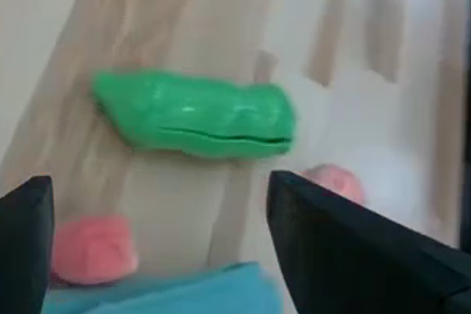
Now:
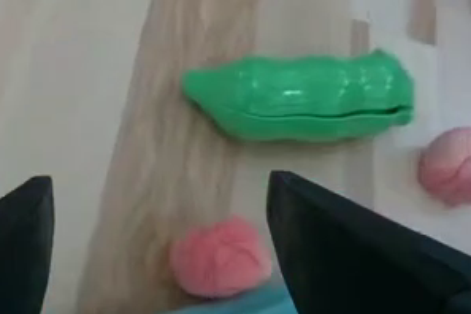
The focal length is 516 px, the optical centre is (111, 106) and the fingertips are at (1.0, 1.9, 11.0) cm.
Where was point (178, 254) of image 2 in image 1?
[56, 241]
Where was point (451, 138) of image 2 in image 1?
[320, 173]
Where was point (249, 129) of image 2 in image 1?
[145, 136]
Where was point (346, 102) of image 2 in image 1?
[234, 126]
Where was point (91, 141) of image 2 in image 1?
out of view
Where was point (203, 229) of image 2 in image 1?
[83, 221]
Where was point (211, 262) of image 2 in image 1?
[84, 252]
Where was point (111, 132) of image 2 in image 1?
[15, 117]
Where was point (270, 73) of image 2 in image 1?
[173, 88]
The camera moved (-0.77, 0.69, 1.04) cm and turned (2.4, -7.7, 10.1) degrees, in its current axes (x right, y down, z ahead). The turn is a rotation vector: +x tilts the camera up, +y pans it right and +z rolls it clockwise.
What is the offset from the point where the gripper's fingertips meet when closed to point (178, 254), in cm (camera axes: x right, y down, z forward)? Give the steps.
In image 1: (56, 241)
Lens distortion: small
Corrected for the turn = (56, 241) rotated by (-2.4, 7.7, -10.1) degrees = (152, 266)
Disparity in x = 152 - 178 = -26 px
Pixels from centre = 152 - 111 = 41 px
Depth = (focal length * move right - pixels from centre * move ahead) / disparity = (516 * (-0.77) - 41 * 1.04) / (-26) = (-397.32 - 42.64) / (-26) = -439.96 / (-26) = 16.9 cm
Right of the camera = (x - centre x) * depth / focal length = (178 - 111) * 16.9 / 516 = 2.2 cm
Down from the camera = (y - centre y) * depth / focal length = (254 - 106) * 16.9 / 516 = 4.8 cm
Offset = (right, down, depth) - fingertips = (2.2, 4.8, 16.9) - (1.0, 1.9, 11.0) = (1.2, 2.9, 5.9) cm
Between the fingers? no
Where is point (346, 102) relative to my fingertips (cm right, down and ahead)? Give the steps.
In image 1: (234, 126)
Lens distortion: small
Corrected for the turn = (234, 126) rotated by (-2.4, 7.7, -10.1) degrees = (314, 120)
Disparity in x = 314 - 346 = -32 px
Pixels from centre = 314 - 111 = 203 px
Depth = (focal length * move right - pixels from centre * move ahead) / disparity = (516 * (-0.77) - 203 * 1.04) / (-32) = (-397.32 - 211.12) / (-32) = -608.44 / (-32) = 19.0 cm
Right of the camera = (x - centre x) * depth / focal length = (346 - 111) * 19.0 / 516 = 8.7 cm
Down from the camera = (y - centre y) * depth / focal length = (102 - 106) * 19.0 / 516 = -0.1 cm
Offset = (right, down, depth) - fingertips = (8.7, -0.1, 19.0) - (1.0, 1.9, 11.0) = (7.7, -2.0, 8.0) cm
Between the fingers? no
